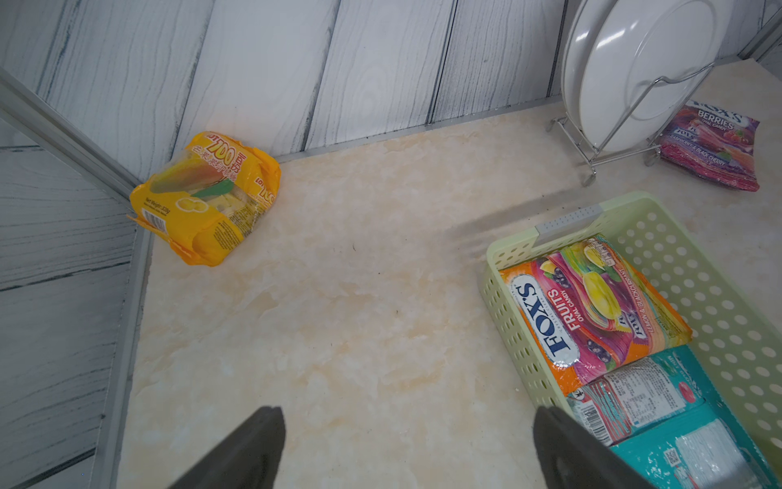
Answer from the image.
how far forward must the claw go to be level with the basket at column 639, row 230
a. 14 cm
b. 8 cm
c. 24 cm
-> c.
Should the end effector go left or right so it's aligned with the basket?
a. left
b. right
-> b.
Does reaching the yellow bag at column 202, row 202 mean moving the hand left or right?
a. right
b. left
-> b.
How far apart sideways are the gripper tips and the teal packet at column 650, row 389, and in what direction?
a. 25 cm left
b. 25 cm right
-> b.
Along the viewing direction, how far away is the yellow bag?
a. 51 cm
b. 35 cm
-> b.
